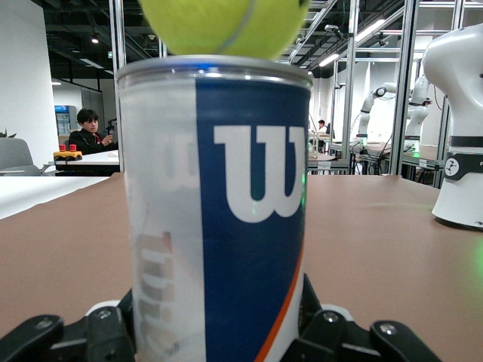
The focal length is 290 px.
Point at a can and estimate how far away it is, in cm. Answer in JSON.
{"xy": [213, 124], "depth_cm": 8.4}
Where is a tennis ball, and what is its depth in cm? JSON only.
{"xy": [247, 28], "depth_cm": 9.0}
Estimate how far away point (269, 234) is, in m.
0.095
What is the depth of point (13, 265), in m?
0.418
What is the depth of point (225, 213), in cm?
8.9
